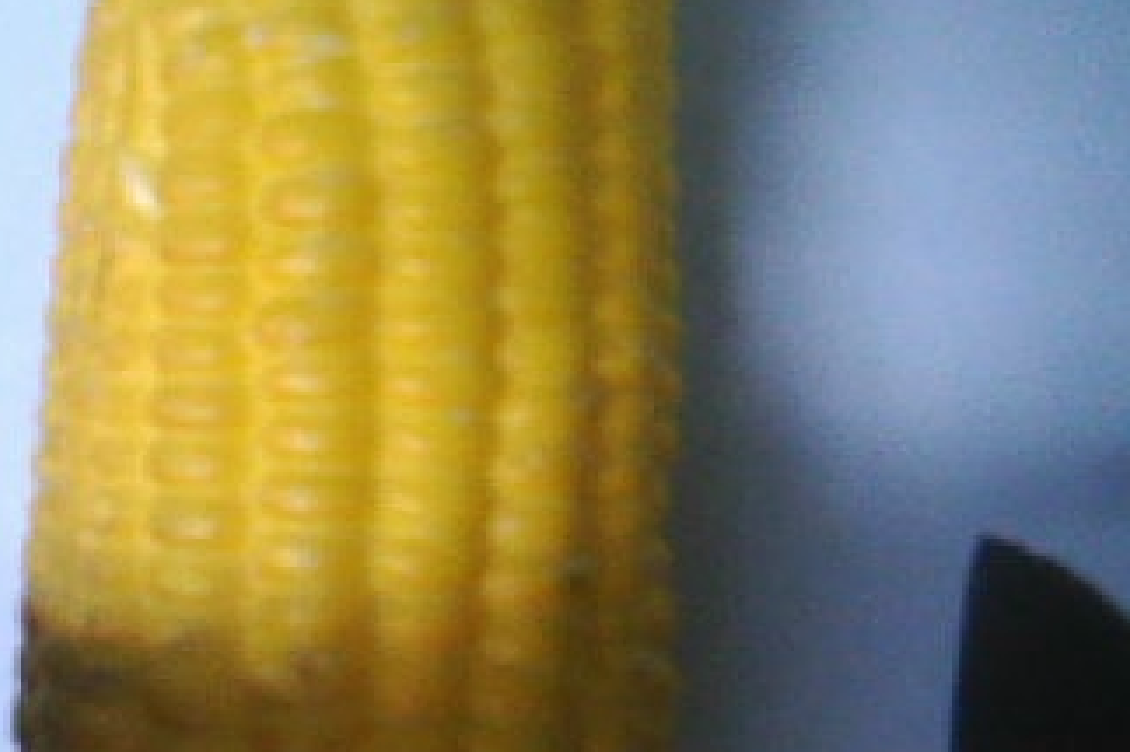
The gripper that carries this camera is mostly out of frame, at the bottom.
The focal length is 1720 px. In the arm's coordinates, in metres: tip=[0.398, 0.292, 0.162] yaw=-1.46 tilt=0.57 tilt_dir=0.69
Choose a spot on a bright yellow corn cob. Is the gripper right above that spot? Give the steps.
Bright yellow corn cob: at (348, 708)
Where the gripper would land: (463, 746)
Error right in the image: about -0.005 m
Error up in the image: about 0.004 m
Image right, in the arm's axes = (cos(yaw), sin(yaw)) = (cos(-1.46), sin(-1.46)) = (0.111, -0.994)
Image up, in the arm's axes = (-sin(yaw), cos(yaw)) = (0.994, 0.111)
Move = error right * image right + error up * image up = -0.005 * (0.111, -0.994) + 0.004 * (0.994, 0.111) = (0.003, 0.005) m
Goal = tip + move = (0.398, 0.292) + (0.003, 0.005) = (0.401, 0.297) m
Distance to move = sqrt(0.003^2 + 0.005^2) = 0.006 m
Lined up (within 0.02 m)? 0.006 < 0.02, so yes
